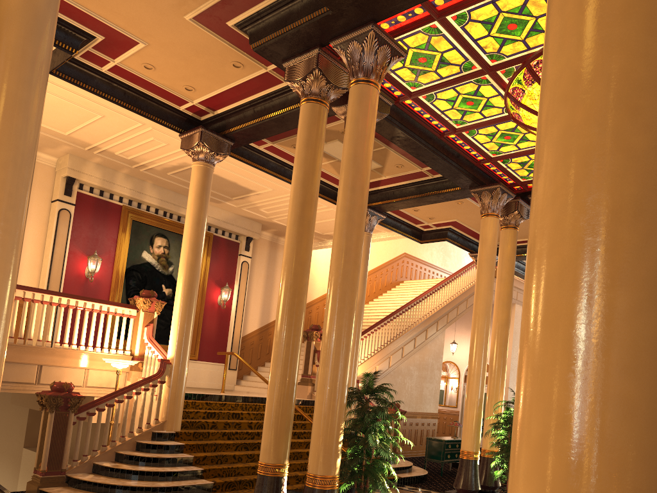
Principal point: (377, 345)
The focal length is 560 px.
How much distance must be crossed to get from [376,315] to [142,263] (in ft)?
25.5

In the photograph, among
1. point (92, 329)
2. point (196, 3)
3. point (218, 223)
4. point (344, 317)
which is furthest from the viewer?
point (218, 223)

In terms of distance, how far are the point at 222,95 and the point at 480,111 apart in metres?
3.99

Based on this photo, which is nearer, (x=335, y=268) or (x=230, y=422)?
(x=335, y=268)

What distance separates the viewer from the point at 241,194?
13.6 meters

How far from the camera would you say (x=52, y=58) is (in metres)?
7.79

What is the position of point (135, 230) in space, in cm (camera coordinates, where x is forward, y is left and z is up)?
(1347, 576, 280)

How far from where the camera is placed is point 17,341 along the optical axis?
846 centimetres

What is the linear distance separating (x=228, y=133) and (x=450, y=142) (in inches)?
146

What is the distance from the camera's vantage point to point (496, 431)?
10.4 m

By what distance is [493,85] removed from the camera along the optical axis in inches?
302

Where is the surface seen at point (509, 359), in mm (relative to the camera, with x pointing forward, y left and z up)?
(21649, -5312, -513)

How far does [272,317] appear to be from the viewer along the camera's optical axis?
1717 centimetres

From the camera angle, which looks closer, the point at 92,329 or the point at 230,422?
the point at 92,329

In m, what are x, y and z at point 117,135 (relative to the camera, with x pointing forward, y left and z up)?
(10.69, 4.94, 4.04)

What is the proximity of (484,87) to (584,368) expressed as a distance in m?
7.77

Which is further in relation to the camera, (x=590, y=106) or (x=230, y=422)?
(x=230, y=422)

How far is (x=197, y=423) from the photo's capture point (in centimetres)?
960

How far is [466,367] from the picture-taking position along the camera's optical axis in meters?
22.7

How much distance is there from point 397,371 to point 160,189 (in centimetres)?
784

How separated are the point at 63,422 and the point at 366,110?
18.9 feet

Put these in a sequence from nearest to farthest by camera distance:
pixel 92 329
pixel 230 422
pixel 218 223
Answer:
pixel 92 329, pixel 230 422, pixel 218 223

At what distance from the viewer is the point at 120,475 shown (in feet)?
25.7
